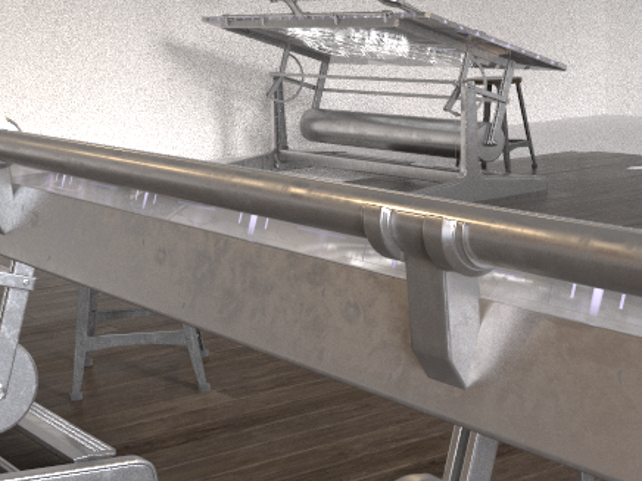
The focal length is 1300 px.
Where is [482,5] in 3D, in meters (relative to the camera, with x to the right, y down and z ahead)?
(1.18, -1.73, 9.54)

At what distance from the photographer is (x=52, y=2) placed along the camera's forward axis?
7714 mm

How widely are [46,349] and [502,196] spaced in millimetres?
3056

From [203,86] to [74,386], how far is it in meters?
5.17

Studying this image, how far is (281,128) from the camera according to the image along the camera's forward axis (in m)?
7.66

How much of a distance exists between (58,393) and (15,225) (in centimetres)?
280

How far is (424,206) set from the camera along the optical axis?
384mm

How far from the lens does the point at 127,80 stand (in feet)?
26.4

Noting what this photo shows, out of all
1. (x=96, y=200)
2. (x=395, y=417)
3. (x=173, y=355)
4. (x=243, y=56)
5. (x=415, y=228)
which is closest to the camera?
(x=415, y=228)

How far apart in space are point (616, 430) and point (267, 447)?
8.59 feet

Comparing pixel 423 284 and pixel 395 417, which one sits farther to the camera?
pixel 395 417

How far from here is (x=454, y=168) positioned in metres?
6.88

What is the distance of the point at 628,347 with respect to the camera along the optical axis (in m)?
0.35

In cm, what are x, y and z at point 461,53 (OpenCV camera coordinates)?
(70, -93, 649)

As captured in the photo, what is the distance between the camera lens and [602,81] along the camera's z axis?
10.3 meters

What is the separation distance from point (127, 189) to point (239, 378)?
291cm

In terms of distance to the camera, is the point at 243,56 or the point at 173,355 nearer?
the point at 173,355

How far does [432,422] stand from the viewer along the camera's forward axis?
9.96 feet

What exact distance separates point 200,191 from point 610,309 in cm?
19

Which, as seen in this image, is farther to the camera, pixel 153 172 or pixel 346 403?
pixel 346 403

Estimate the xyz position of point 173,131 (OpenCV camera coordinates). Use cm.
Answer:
(-93, -69, 826)

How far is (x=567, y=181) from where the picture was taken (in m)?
6.78

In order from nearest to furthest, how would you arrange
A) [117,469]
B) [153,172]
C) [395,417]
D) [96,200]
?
[153,172]
[96,200]
[117,469]
[395,417]
